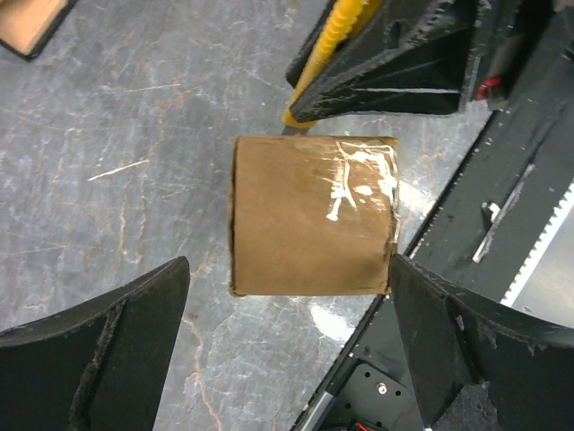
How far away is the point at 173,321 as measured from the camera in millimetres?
130

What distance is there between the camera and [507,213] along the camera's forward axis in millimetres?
390

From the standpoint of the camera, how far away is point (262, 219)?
15.1 centimetres

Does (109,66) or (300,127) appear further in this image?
(109,66)

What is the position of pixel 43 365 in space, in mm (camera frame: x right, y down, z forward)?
(-46, 27, 64)

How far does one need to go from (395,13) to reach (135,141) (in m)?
0.336

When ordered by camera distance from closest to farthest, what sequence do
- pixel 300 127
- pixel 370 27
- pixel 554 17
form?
pixel 554 17 < pixel 370 27 < pixel 300 127

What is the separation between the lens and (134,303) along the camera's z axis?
98mm

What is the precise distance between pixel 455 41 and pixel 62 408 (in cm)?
16.0

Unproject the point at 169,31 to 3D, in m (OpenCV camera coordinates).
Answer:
(-0.133, -0.200, 0.378)

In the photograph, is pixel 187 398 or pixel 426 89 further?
pixel 187 398

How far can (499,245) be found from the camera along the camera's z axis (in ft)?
1.280

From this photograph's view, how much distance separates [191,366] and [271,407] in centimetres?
9.9

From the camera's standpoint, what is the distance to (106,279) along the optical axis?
1.242 ft

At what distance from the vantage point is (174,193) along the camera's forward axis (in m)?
0.380

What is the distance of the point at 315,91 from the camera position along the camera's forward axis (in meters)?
0.158

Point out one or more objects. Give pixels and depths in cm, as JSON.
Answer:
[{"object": "express box", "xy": [310, 216], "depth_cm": 15.2}]

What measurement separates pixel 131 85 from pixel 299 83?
0.278 metres
